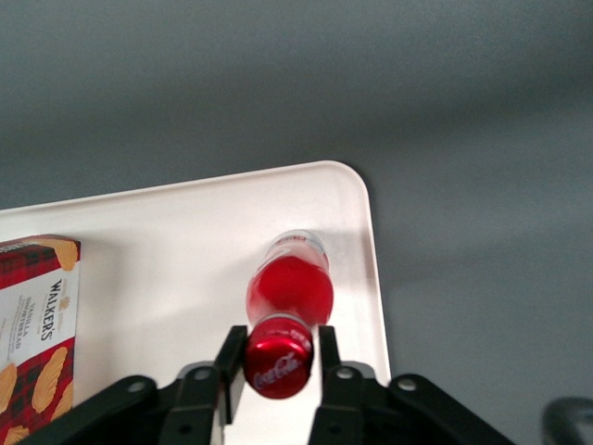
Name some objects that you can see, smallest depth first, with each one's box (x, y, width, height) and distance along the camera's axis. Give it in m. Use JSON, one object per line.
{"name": "red shortbread cookie box", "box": [0, 235, 81, 210], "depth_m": 0.275}
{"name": "white tray", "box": [0, 161, 390, 284], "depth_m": 0.320}

